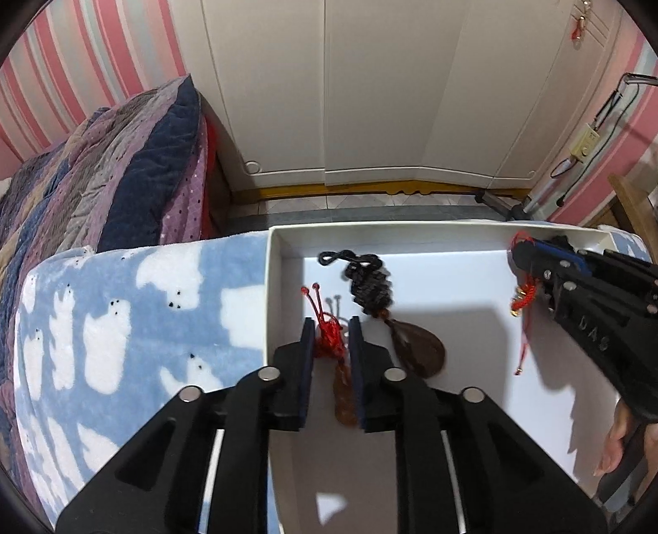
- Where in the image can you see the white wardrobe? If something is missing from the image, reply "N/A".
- (373,80)
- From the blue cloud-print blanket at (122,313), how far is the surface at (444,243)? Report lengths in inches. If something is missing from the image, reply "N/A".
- I get 8.7 inches.
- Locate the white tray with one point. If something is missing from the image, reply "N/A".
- (285,236)
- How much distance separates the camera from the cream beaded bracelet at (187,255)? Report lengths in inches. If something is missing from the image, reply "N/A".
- N/A
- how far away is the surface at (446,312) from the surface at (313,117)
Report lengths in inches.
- Roughly 31.7 inches in a straight line.
